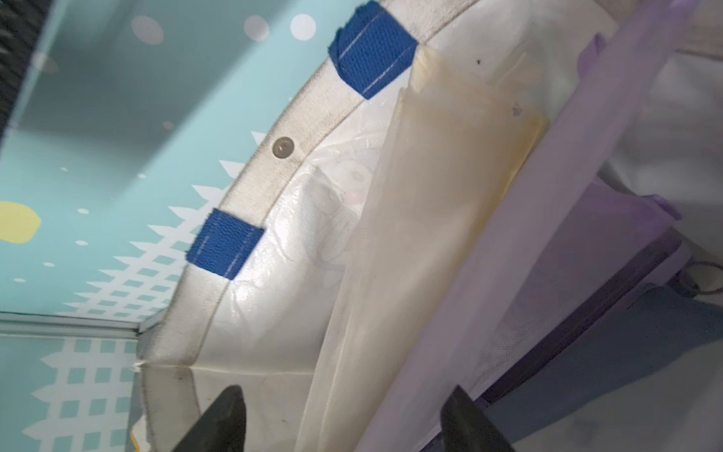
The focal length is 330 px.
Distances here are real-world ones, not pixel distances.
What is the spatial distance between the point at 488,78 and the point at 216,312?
21.6 centimetres

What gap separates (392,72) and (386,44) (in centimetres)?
1.4

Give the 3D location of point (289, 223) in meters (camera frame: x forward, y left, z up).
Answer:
(0.225, 0.050, 0.002)

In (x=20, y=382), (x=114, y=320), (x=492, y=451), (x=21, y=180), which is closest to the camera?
(x=492, y=451)

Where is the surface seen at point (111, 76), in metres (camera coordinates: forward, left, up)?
(0.275, 0.217, 0.121)

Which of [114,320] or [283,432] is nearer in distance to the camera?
[283,432]

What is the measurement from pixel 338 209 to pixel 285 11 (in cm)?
15.3

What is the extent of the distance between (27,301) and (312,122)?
756 mm

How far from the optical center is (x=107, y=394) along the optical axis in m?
0.72

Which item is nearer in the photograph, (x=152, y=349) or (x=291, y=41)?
(x=152, y=349)

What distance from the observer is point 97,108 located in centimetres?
29.8

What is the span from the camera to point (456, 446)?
0.09 m

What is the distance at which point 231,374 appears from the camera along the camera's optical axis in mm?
228

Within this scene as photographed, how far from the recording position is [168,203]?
1.420ft

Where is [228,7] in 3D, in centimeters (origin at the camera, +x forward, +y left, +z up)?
(24.7, 10.2, 15.6)

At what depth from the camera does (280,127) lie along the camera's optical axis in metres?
0.19

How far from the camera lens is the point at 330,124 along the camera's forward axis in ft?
0.65

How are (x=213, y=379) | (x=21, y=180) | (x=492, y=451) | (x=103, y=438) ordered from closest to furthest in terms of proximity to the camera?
(x=492, y=451) < (x=213, y=379) < (x=21, y=180) < (x=103, y=438)

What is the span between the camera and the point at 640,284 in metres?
0.23

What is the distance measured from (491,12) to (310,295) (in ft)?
0.67

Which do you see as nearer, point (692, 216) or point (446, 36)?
point (446, 36)

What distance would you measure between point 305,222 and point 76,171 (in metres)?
0.32

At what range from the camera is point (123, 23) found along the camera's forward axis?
24.2 cm
